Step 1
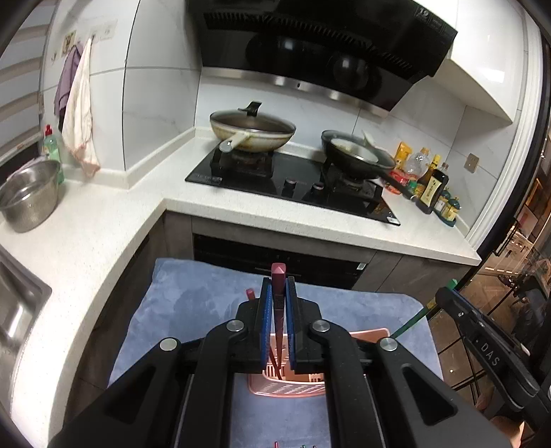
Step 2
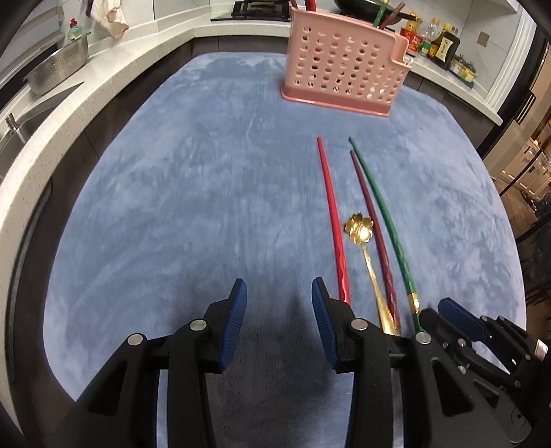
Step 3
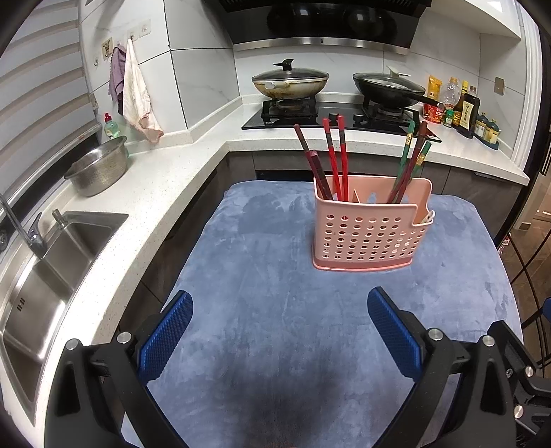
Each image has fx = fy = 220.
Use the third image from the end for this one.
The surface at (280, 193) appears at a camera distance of six hundred eighty-six millimetres.
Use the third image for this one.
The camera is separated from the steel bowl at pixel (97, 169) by four hundred ninety-four millimetres.
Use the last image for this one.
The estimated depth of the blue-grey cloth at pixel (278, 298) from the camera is three hundred twenty-seven millimetres.
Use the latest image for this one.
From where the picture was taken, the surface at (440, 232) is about three hundred seventy-five millimetres away.
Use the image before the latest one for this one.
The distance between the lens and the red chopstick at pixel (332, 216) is one hundred ninety-six millimetres.
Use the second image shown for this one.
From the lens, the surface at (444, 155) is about two hundred seventy-nine millimetres away.
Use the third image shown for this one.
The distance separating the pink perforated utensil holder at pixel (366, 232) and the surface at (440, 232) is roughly two hundred fifty millimetres.
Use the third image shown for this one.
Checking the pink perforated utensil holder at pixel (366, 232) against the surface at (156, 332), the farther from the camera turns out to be the pink perforated utensil holder at pixel (366, 232).
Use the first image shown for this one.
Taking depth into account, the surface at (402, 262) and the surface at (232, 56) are one thousand fifty-five millimetres apart.
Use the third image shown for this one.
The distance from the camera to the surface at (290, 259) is three hundred seventy-seven millimetres.
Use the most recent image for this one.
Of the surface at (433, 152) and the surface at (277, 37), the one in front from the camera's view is the surface at (433, 152).
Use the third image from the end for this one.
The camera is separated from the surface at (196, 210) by five hundred seventy-four millimetres.
